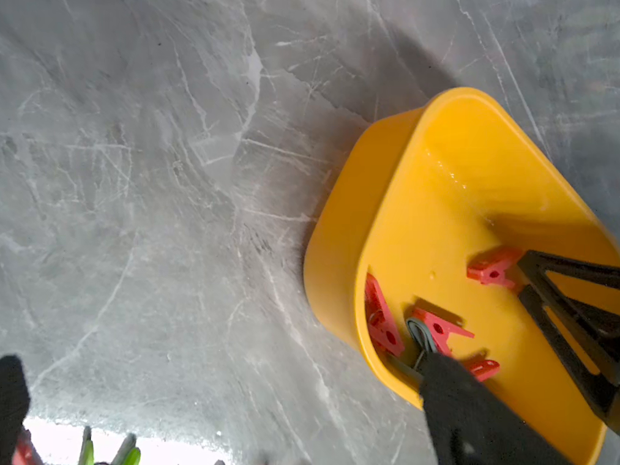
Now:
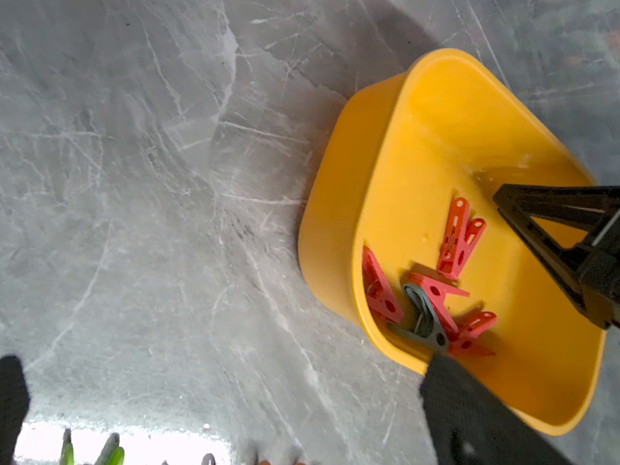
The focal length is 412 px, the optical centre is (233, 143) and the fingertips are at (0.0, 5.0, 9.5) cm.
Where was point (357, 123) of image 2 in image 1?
[371, 153]
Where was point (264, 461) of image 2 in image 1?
out of view
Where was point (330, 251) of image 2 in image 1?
[334, 277]
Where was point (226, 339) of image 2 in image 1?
[240, 350]
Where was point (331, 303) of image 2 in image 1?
[333, 326]
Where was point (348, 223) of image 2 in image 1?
[353, 252]
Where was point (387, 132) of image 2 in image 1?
[399, 166]
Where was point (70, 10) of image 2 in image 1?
[107, 30]
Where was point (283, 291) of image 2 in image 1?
[297, 306]
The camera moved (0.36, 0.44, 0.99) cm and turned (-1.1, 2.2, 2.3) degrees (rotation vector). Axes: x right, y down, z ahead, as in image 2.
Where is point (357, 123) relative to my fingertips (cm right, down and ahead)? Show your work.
In image 1: (371, 153)
Lens distortion: small, but non-square pixels can throw off triangulation
Estimated depth ~ 23.4 cm
Right of the camera = (x - centre x) * depth / focal length = (357 - 233) * 23.4 / 412 = 7.0 cm
Down from the camera = (y - centre y) * depth / focal length = (123 - 143) * 23.4 / 412 = -1.1 cm
From the fingertips = (right, down, depth) - fingertips = (7.0, -1.1, 23.4) - (0.0, 5.0, 9.5) = (7.0, -6.1, 13.9) cm
Between the fingers? no
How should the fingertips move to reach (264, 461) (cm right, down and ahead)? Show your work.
In image 1: out of view, so can't triangulate
Estimated depth ~ 22.9 cm
Right of the camera ~ 1.7 cm
Down from the camera ~ 16.6 cm
From the fingertips = (right, down, depth) - fingertips = (1.7, 16.6, 22.9) - (0.0, 5.0, 9.5) = (1.7, 11.6, 13.4) cm
Between the fingers? no
